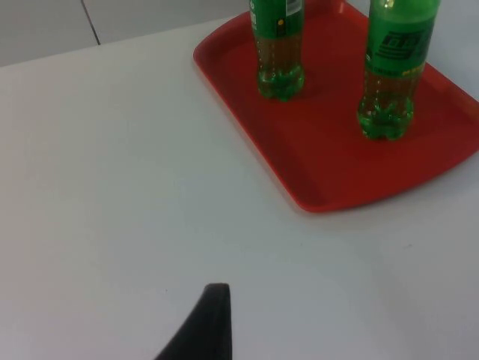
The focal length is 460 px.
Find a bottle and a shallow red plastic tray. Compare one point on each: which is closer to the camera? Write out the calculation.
Bottle: pixel (401, 24), depth ≈ 41.4 cm
Shallow red plastic tray: pixel (308, 136), depth ≈ 54.7 cm
Compare the depths: 41.4 < 54.7
Answer: bottle
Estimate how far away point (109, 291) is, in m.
0.444
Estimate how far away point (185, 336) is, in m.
0.091
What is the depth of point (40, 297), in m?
0.447
